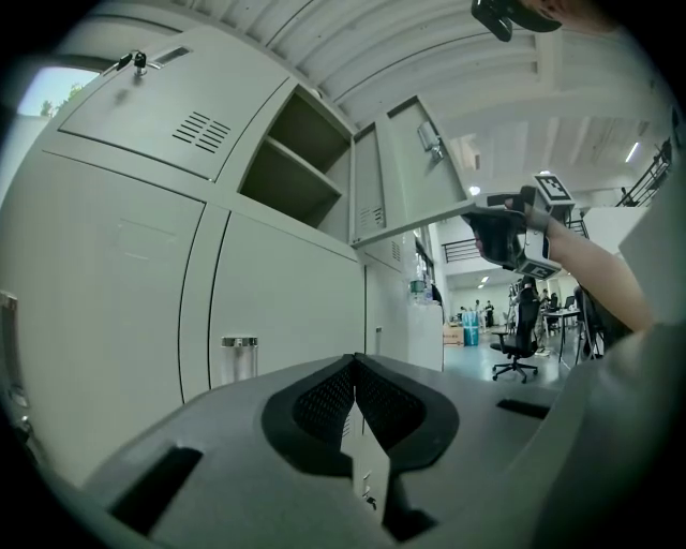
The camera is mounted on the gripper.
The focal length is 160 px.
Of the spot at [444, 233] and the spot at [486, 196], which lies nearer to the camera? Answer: The spot at [486, 196] is in front.
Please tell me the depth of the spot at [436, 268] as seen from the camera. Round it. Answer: About 4.99 metres.
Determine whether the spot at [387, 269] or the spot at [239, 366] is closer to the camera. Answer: The spot at [239, 366] sits closer.
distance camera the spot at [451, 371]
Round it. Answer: Maybe 1.95 metres.
